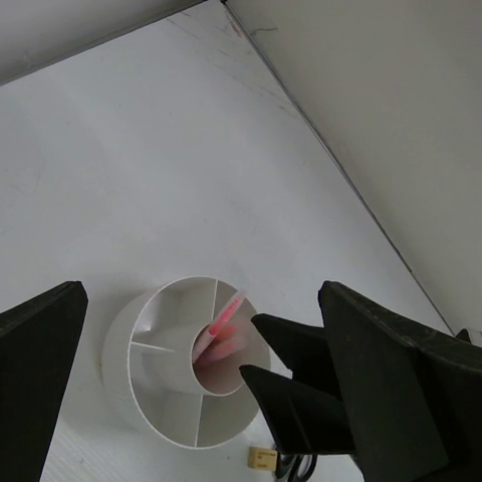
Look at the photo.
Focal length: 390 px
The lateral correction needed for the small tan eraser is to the right.
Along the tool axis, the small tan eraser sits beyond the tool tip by 1 centimetre.
